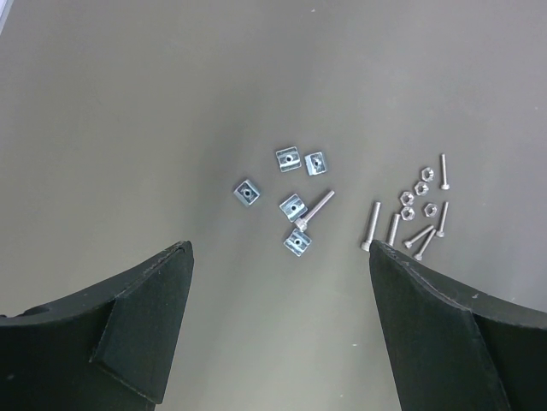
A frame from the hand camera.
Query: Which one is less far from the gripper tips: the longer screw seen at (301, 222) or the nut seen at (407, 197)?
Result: The longer screw.
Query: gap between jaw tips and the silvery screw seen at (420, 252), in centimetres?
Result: 22.7cm.
